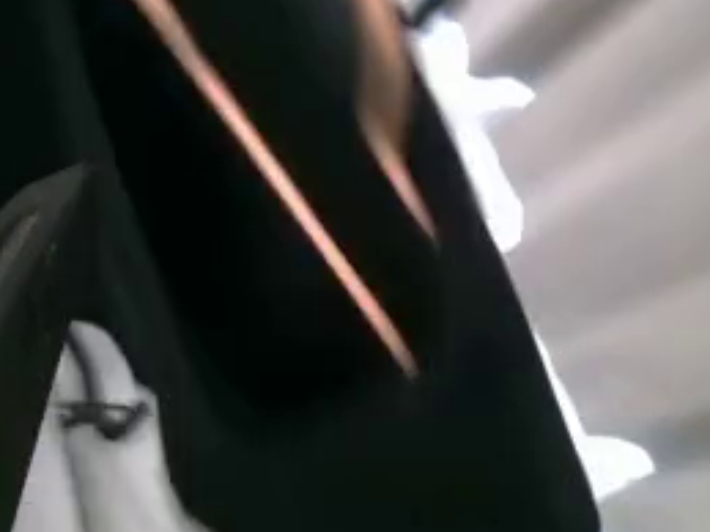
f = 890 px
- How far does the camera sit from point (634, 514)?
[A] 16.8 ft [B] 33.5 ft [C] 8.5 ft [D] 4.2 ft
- D
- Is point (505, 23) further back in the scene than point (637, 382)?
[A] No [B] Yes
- B
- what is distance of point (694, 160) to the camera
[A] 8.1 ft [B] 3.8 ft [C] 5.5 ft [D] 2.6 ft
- B
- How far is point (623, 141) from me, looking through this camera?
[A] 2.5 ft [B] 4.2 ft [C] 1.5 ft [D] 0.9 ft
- B
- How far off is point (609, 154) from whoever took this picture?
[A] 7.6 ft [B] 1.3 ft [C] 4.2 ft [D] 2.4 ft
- C
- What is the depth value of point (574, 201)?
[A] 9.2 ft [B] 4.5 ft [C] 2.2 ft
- B
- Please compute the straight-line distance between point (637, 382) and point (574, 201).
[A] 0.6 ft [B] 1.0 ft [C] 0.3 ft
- B
